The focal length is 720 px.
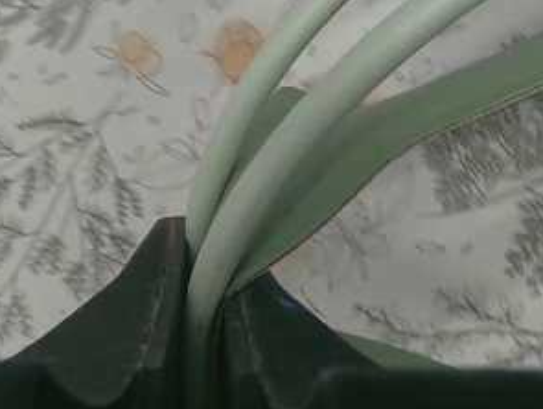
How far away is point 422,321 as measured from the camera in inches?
9.64

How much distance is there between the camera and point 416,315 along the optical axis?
245 mm

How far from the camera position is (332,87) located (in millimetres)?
104

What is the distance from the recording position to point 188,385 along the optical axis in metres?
0.113

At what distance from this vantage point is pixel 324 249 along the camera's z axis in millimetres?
248

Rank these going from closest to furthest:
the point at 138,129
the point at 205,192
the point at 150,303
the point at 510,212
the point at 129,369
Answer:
the point at 129,369 < the point at 150,303 < the point at 205,192 < the point at 510,212 < the point at 138,129

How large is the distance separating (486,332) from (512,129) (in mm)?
65

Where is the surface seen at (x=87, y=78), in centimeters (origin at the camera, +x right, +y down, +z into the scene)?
(-6.7, -4.6, 25.6)

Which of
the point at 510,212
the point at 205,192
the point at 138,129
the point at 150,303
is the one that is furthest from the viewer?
the point at 138,129

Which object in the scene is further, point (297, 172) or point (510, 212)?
point (510, 212)

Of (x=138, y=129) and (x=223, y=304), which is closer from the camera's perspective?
(x=223, y=304)

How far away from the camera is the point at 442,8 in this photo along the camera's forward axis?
100mm

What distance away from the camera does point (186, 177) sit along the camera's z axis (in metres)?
0.254

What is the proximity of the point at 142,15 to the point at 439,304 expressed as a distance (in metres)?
0.140

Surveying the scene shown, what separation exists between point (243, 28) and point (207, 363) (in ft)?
0.505

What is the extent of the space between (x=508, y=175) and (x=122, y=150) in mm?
131

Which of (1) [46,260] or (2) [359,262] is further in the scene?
(1) [46,260]

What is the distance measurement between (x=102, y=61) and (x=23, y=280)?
0.091m

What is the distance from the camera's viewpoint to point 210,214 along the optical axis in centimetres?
12.1

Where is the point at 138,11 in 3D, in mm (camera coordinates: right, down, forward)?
(-47, -68, 248)

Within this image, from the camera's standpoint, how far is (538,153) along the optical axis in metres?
0.228

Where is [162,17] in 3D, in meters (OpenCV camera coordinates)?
(-0.038, -0.065, 0.247)

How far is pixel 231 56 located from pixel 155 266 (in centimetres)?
14.3
